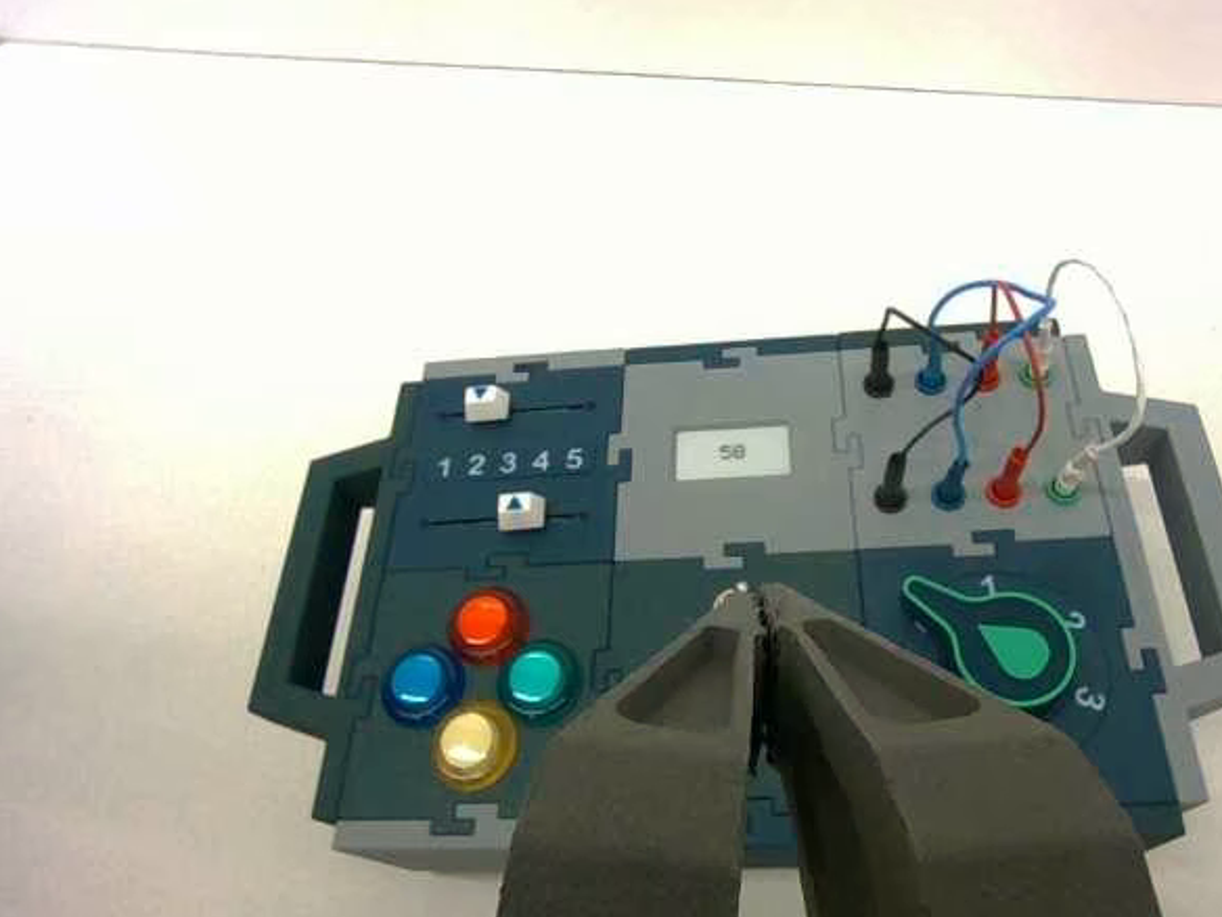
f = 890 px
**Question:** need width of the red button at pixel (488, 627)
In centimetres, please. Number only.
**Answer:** 3.0

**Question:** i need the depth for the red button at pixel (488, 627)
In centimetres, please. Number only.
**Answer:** 34.9

